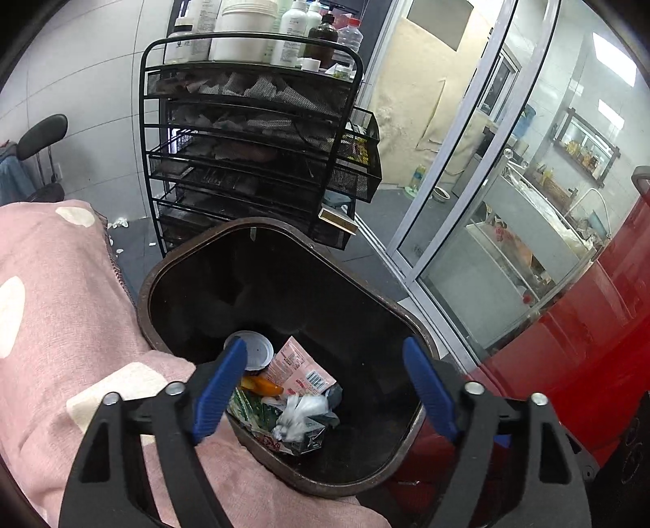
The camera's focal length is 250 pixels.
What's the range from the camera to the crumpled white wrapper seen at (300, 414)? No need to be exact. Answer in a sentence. That's 338 mm.
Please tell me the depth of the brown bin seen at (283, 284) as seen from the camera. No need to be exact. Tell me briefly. Around 355 mm.
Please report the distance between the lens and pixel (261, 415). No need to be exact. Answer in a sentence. Pixel (261, 415) sits about 374 mm away.
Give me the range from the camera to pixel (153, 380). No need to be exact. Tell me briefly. Somewhere near 105 mm.
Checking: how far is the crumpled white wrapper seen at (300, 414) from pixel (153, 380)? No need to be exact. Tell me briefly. 287 mm or so.
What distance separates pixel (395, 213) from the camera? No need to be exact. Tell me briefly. Maybe 1662 mm.
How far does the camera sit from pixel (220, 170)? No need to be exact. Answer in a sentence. Its depth is about 516 mm.
